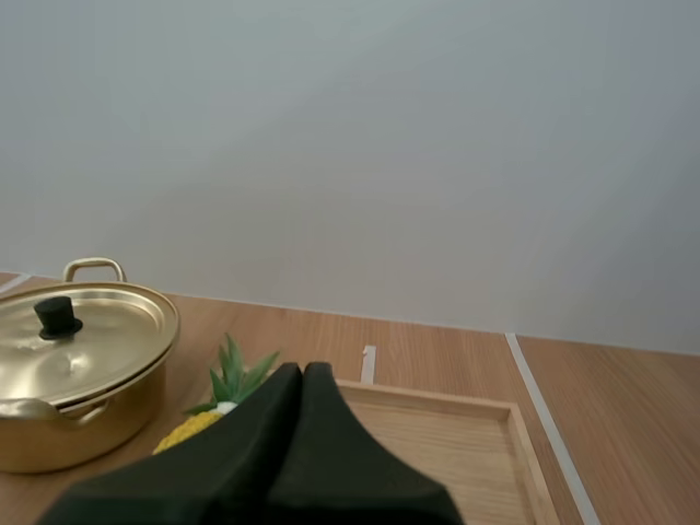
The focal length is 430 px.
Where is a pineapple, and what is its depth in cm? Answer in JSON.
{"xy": [236, 383], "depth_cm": 30.9}
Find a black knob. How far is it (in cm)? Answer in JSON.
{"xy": [55, 311], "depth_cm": 30.1}
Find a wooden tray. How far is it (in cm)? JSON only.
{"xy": [470, 443], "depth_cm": 33.5}
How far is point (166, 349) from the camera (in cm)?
31.5
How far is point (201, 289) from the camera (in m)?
0.526
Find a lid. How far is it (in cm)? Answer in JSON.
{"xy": [61, 356], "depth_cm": 29.3}
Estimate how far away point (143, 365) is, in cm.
29.3
